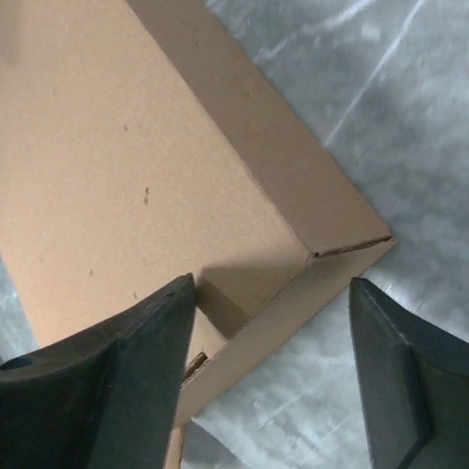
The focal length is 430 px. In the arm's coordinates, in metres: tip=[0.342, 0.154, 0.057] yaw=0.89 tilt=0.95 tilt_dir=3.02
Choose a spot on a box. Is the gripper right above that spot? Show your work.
Box: pixel (151, 171)
Where the gripper would land: (273, 285)
Gap right in the picture ≈ -0.046 m
Gap up in the picture ≈ 0.041 m
Picture right, in the arm's axes = (cos(yaw), sin(yaw)) = (cos(0.89), sin(0.89)) = (0.629, 0.777)
Picture up, in the arm's axes = (-sin(yaw), cos(yaw)) = (-0.777, 0.629)
Move = gap right × picture right + gap up × picture up = -0.046 × (0.629, 0.777) + 0.041 × (-0.777, 0.629) = (-0.061, -0.010) m
Target = tip + move = (0.342, 0.154) + (-0.061, -0.010) = (0.281, 0.144) m
Length of the move = √((-0.061)² + (-0.010)²) = 0.062 m
Lined up (within 0.02 m)? 0.062 ≥ 0.02, so no
